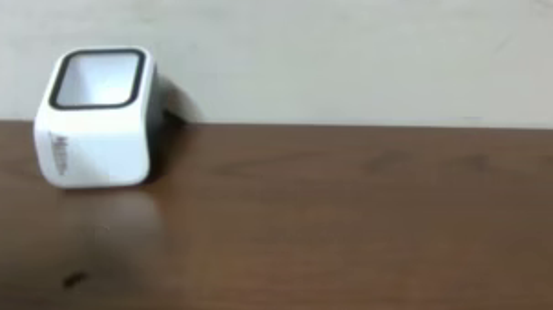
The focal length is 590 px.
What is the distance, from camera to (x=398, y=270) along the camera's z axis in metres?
0.393

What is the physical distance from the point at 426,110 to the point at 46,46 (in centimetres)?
38.4

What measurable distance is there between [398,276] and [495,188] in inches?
5.97

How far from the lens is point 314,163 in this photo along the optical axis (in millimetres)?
548

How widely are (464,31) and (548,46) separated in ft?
0.274

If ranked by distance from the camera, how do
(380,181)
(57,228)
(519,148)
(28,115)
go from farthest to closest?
(28,115) > (519,148) > (380,181) > (57,228)

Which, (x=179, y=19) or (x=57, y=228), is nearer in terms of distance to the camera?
(x=57, y=228)

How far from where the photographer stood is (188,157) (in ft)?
1.888

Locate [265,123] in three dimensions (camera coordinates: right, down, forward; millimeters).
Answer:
(-9, -32, 637)

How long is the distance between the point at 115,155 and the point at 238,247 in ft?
0.474

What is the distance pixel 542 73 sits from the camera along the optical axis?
1.850 feet

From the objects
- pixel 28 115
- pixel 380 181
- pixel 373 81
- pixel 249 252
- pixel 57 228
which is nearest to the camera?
pixel 249 252

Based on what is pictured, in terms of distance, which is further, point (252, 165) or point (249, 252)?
point (252, 165)

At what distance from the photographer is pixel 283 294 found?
38.1cm

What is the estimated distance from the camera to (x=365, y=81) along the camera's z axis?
1.960ft

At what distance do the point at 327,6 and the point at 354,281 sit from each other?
0.957 feet

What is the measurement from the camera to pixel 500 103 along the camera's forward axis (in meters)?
0.583

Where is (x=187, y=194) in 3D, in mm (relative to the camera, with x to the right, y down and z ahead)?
(-73, 34, 513)

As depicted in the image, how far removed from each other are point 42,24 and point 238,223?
311 millimetres

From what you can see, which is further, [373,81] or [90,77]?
[373,81]

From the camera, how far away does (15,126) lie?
666mm

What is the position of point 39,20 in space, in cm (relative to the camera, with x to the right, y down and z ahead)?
(-22.6, -12.8, 62.7)

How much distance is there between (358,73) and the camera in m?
0.596
